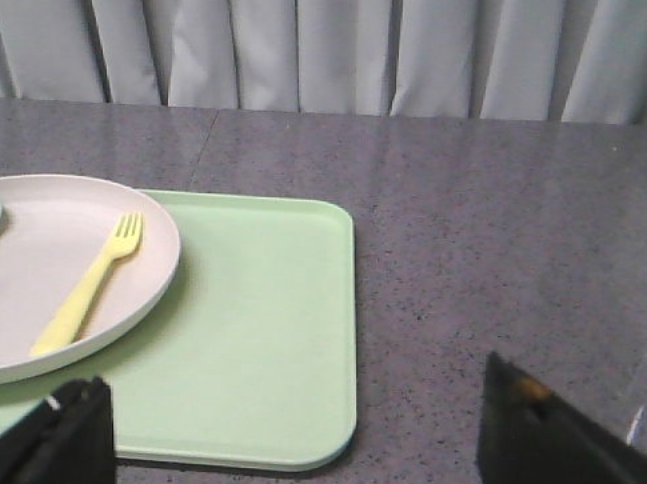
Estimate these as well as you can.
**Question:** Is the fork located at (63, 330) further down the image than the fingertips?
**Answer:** no

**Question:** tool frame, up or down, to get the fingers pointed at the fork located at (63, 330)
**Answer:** down

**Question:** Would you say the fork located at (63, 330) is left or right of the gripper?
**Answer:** left

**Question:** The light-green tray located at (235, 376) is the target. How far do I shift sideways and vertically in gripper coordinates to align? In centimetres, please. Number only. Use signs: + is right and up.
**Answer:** [-3.1, -13.7]

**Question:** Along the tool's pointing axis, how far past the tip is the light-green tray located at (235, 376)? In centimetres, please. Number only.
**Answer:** 23.2

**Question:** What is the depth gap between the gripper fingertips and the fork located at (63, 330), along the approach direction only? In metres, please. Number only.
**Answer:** 0.255

